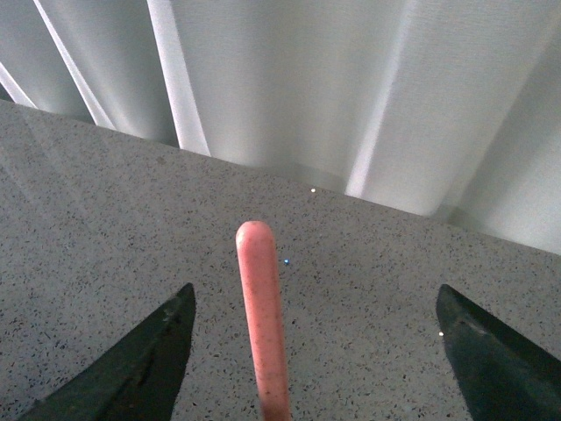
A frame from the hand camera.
Question: Which sits in front relative to the camera, the point at x=376, y=400 or the point at x=235, y=98?
Answer: the point at x=376, y=400

Question: Am I right that the point at x=423, y=248 is closer to the camera than the point at x=210, y=334, or not? Write 1 for yes and 0 for no.
Answer: 0

Question: What depth would a depth sensor at the camera report for the point at x=372, y=189?
Answer: 34.3 cm

